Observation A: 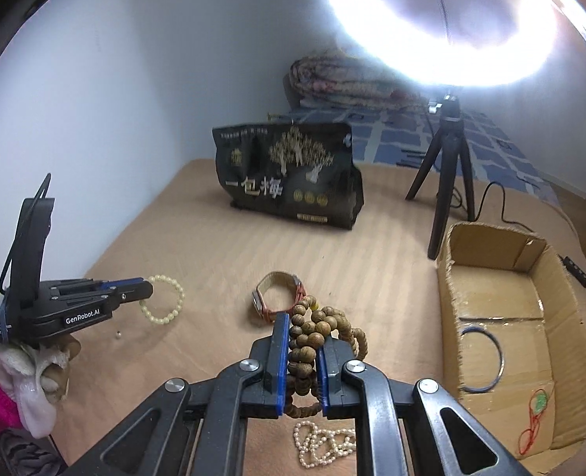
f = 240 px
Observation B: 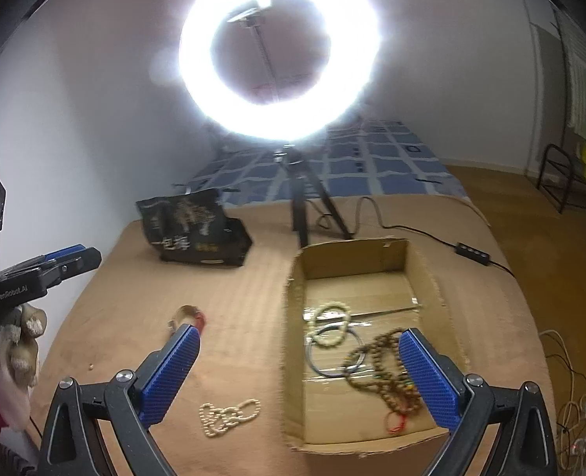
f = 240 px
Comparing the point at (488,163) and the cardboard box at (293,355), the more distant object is the point at (488,163).
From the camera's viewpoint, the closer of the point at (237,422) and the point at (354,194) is the point at (237,422).
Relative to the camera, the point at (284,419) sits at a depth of 163 millimeters.
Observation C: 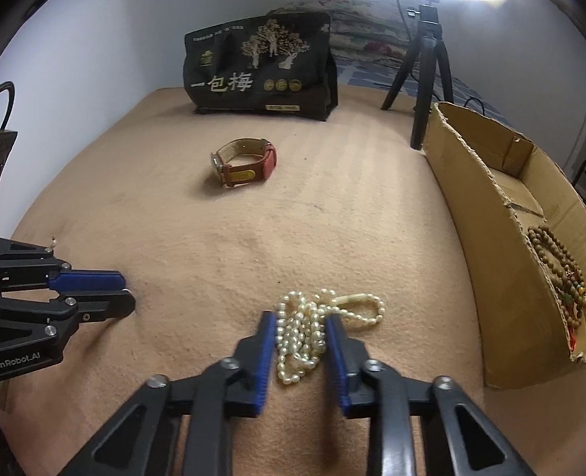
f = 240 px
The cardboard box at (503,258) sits 89 millimeters from the camera.
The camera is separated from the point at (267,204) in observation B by 601 millimeters.
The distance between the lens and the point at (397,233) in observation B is 426 millimeters.
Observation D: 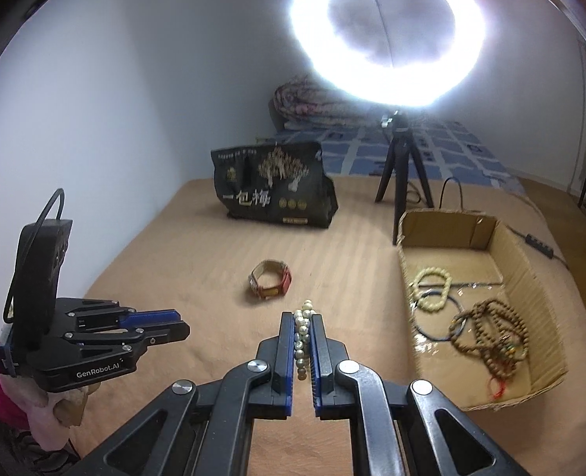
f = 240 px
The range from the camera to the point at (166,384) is 228 millimeters.
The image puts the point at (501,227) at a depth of 256 millimeters.
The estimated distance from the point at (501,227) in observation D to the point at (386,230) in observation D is 196 millimeters.
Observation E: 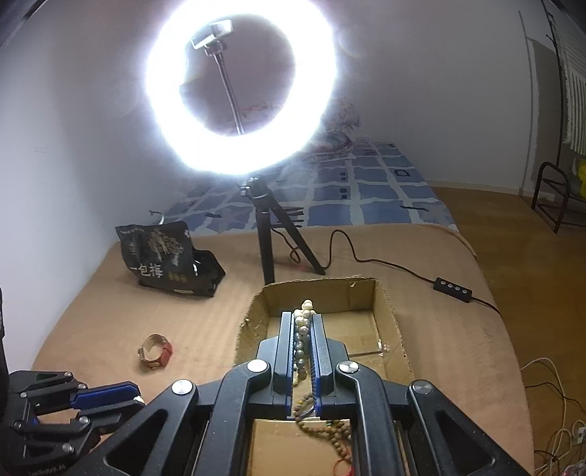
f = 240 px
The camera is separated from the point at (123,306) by 419 millimeters.
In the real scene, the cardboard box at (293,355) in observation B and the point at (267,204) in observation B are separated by 427 millimeters, point to point.
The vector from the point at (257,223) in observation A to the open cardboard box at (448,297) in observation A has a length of 292 millimeters.
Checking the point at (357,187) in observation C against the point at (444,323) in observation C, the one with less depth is the point at (444,323) in observation C.
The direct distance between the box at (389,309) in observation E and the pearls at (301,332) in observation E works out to 188 millimeters.
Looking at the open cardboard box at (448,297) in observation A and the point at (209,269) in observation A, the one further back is the point at (209,269) in observation A.
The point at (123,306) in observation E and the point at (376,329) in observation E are 501 millimeters apart.
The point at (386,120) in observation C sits 295 millimeters from the camera.
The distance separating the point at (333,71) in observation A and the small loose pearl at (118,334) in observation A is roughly 1104 millimeters.
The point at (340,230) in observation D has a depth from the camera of 405 millimeters.
